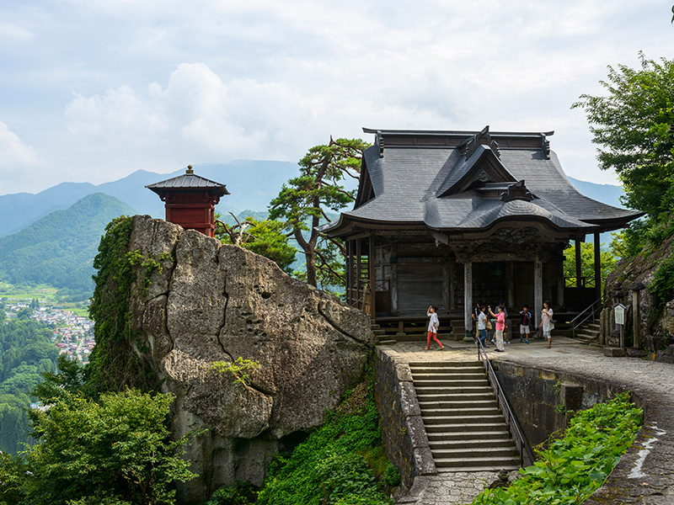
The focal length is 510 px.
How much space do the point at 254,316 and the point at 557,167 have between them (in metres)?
15.6

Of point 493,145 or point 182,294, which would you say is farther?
point 493,145

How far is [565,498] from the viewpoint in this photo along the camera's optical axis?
5.16 m

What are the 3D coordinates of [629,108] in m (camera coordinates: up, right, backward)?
(5.97, 12.10, -21.12)

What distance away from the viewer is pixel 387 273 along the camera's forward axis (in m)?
20.3

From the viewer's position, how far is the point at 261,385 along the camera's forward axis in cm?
1551

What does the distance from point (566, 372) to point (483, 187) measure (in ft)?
36.7

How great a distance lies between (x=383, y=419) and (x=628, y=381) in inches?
247

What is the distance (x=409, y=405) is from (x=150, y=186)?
44.2ft

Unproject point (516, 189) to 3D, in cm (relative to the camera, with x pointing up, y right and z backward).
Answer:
(214, 612, -1747)

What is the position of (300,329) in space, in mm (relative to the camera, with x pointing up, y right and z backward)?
(-2422, -1151, -16062)

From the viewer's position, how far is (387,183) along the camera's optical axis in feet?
68.3

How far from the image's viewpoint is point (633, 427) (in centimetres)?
719

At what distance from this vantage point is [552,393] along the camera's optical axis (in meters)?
10.5

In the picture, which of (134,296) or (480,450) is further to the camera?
(134,296)

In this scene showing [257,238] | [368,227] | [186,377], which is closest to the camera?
[186,377]

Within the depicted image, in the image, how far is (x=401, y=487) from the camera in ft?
36.6

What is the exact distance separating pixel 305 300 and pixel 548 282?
1015cm

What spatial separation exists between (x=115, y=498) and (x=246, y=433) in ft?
12.5

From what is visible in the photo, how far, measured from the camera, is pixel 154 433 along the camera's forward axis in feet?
44.1

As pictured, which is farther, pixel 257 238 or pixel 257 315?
pixel 257 238

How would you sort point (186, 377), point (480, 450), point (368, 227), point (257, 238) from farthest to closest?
point (257, 238), point (368, 227), point (186, 377), point (480, 450)

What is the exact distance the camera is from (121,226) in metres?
17.3
